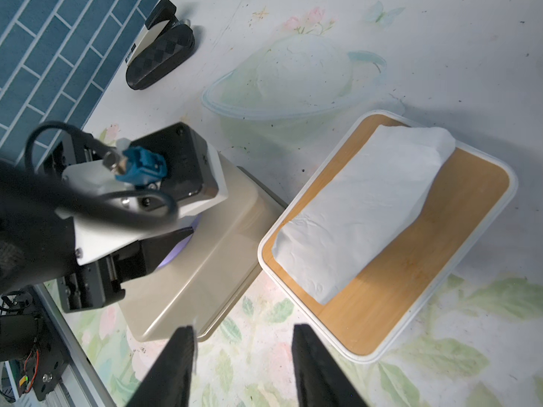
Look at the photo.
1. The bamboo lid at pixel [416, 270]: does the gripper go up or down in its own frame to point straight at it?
Down
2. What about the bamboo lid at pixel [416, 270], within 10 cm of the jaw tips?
Nope
